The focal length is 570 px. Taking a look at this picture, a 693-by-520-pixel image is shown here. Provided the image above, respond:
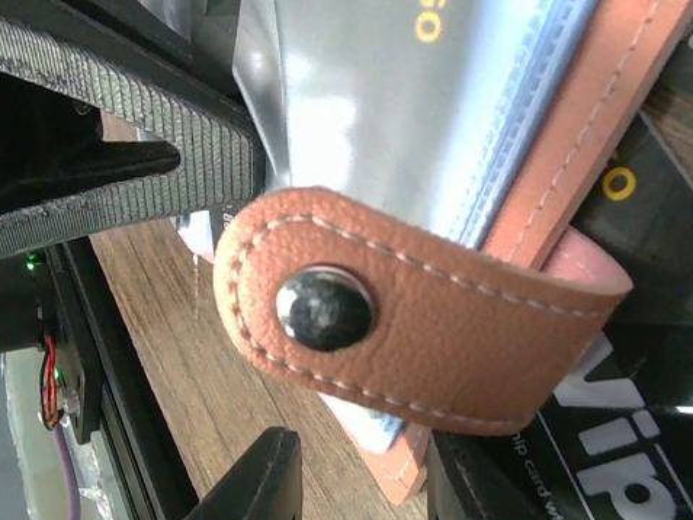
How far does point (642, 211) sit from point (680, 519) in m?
0.037

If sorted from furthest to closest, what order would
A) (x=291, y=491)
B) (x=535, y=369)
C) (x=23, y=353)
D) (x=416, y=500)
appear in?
(x=23, y=353), (x=416, y=500), (x=291, y=491), (x=535, y=369)

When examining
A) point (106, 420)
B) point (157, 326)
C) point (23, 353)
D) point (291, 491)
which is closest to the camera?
point (291, 491)

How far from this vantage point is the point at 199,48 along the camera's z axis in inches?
4.08

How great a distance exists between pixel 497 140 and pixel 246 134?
48mm

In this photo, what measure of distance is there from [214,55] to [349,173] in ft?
0.114

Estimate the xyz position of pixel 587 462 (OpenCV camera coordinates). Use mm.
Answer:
(33, 27, 76)

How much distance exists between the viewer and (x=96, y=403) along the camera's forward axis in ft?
1.030

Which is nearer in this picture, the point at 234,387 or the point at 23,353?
the point at 234,387

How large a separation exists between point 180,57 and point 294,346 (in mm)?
72

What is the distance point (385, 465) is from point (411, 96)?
66 millimetres

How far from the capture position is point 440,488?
0.269 feet

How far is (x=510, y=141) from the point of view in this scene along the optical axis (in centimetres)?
7.1

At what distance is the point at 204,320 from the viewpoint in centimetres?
18.4

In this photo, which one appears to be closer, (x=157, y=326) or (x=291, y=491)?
(x=291, y=491)

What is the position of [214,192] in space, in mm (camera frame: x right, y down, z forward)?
(-25, -13, 108)

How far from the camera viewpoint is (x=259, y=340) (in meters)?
0.059

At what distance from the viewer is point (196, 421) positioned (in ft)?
0.656

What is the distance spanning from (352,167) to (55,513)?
22.06 inches

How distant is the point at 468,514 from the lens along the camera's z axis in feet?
0.218

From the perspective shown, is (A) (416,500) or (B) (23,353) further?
(B) (23,353)

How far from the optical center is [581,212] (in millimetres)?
72

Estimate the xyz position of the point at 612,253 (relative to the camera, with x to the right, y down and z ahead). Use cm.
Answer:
(3.3, -0.1, 7.0)
